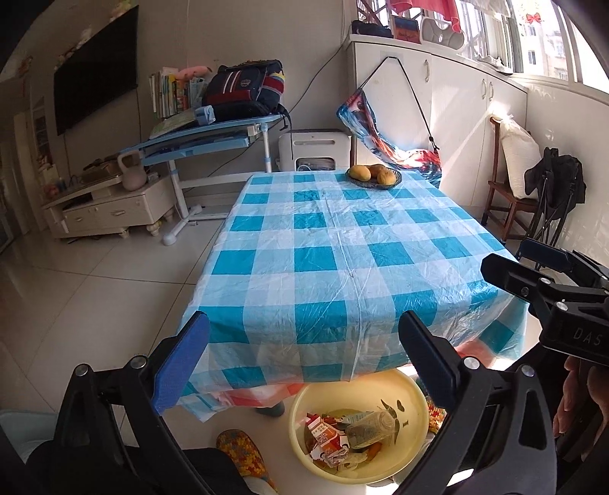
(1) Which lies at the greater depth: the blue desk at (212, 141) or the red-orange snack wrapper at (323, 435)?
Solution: It's the blue desk.
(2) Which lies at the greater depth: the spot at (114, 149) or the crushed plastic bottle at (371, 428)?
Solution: It's the spot at (114, 149).
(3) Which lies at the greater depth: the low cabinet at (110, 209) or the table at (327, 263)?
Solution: It's the low cabinet.
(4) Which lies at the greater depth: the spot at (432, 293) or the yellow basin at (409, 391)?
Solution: It's the yellow basin at (409, 391).
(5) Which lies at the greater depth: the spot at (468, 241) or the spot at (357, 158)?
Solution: It's the spot at (357, 158).
